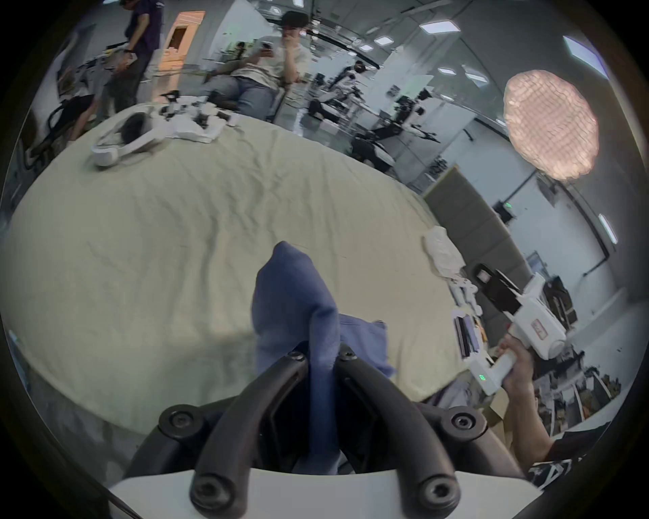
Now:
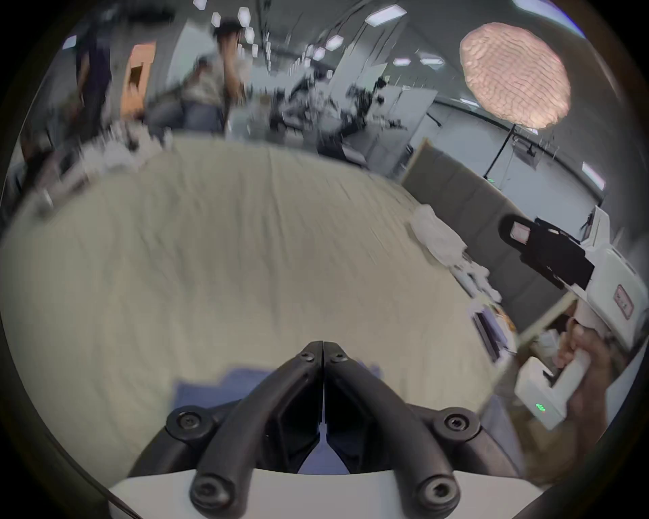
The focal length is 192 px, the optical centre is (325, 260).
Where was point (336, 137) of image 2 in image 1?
[371, 134]
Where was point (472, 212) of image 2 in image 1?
[478, 238]
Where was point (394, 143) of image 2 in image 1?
[425, 152]
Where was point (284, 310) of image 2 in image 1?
[340, 284]
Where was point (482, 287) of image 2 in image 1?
[469, 300]
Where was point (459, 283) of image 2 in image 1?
[451, 293]
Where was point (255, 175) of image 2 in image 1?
[314, 174]
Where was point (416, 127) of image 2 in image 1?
[449, 142]
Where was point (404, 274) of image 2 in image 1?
[413, 276]
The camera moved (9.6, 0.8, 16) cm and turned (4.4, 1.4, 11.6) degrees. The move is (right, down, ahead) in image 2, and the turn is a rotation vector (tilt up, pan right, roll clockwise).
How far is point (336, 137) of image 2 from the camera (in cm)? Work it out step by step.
In image 1: (371, 134)
Lens distortion: too large to triangulate
Depth by eye ≈ 233.6 cm
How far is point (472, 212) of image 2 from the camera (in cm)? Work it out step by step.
In image 1: (478, 238)
Lens distortion: too large to triangulate
Depth by eye ≈ 73.4 cm
